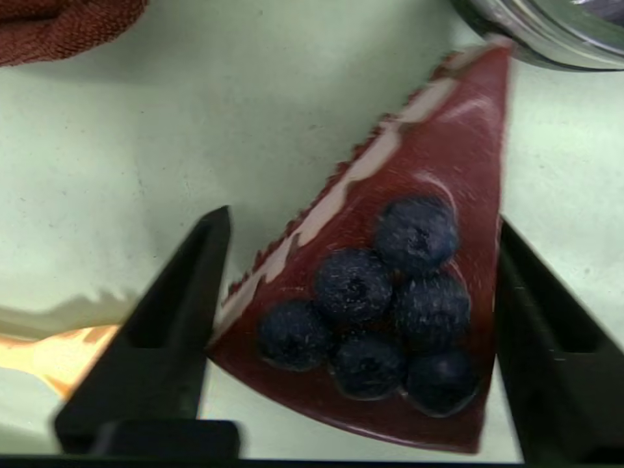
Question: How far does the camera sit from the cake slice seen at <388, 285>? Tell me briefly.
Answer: Estimated at 8.4 centimetres.

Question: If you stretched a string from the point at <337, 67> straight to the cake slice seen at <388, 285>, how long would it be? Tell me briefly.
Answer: Somewhere around 6.0 centimetres.

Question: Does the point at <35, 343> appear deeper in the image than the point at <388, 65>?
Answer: yes

